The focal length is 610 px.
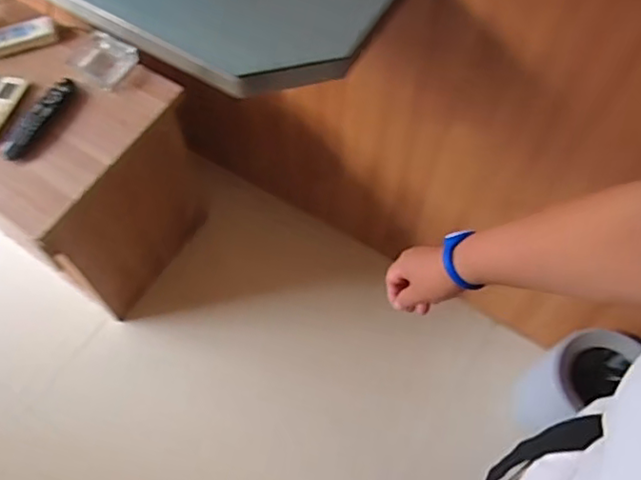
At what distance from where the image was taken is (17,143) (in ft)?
3.445

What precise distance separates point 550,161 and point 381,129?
0.300 metres

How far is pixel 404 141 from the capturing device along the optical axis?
3.670 ft

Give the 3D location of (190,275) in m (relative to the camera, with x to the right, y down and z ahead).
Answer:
(-0.325, 0.087, 1.479)

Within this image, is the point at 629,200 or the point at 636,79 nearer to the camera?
the point at 629,200

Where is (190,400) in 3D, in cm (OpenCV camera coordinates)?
(-31.0, 37.9, 142.5)

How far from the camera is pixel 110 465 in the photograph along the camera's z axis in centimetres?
133.8

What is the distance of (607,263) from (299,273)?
1.172 m

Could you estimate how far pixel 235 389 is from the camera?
4.753 ft

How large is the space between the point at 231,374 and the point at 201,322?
0.474ft

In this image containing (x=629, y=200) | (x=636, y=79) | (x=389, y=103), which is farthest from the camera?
(x=389, y=103)

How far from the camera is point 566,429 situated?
18.80 inches

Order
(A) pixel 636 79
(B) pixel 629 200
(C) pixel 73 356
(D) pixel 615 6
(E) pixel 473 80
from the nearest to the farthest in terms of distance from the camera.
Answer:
(B) pixel 629 200 < (D) pixel 615 6 < (A) pixel 636 79 < (E) pixel 473 80 < (C) pixel 73 356

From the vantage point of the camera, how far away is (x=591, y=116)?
0.854 metres

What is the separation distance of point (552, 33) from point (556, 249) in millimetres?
391

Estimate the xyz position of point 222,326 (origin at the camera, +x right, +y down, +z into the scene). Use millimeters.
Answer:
(-239, 206, 1451)

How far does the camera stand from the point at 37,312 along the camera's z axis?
1388 millimetres

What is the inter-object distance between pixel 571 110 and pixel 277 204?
2.636ft

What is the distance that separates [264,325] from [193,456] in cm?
34.2

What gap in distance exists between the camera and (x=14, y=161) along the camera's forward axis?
1.051 m

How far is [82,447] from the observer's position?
52.12 inches

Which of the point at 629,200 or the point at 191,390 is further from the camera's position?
the point at 191,390

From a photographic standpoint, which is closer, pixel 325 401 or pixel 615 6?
pixel 615 6
